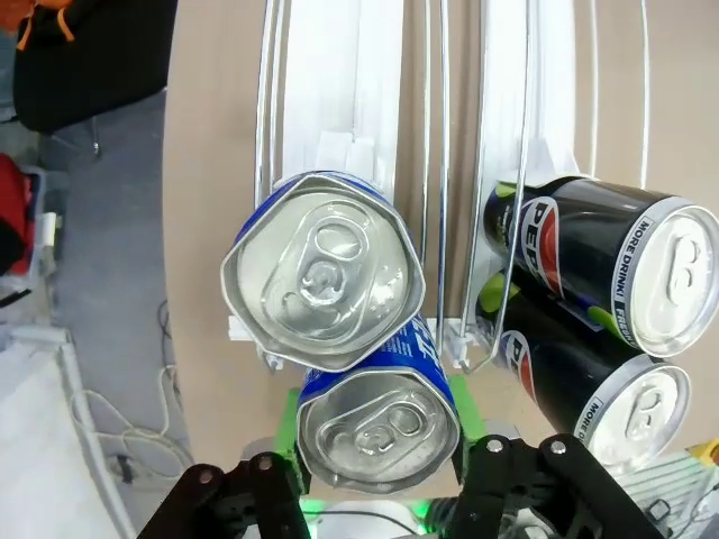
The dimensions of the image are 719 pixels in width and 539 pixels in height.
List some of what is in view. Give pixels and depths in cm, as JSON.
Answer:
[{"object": "black cans", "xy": [629, 281], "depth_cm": 11.0}]

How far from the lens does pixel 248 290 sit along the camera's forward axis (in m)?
0.10

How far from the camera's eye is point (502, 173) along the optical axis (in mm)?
238

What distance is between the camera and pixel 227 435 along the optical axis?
0.938 feet

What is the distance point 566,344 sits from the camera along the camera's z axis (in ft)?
0.52

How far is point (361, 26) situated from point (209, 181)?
130 millimetres

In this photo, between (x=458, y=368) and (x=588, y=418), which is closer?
(x=588, y=418)

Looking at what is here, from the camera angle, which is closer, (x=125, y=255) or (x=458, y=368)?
(x=458, y=368)

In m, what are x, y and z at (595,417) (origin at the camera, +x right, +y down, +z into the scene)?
(0.083, 0.046, 0.128)

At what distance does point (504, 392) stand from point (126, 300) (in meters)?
1.27

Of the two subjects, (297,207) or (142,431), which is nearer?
(297,207)

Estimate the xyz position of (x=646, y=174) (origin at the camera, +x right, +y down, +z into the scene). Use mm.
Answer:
(209, -87, 247)

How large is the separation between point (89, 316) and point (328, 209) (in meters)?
1.46

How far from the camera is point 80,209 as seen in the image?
1088 millimetres

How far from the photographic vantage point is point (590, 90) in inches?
8.87

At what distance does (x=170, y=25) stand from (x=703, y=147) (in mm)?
834

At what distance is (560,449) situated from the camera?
0.09 m

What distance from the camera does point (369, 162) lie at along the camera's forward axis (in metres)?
0.23
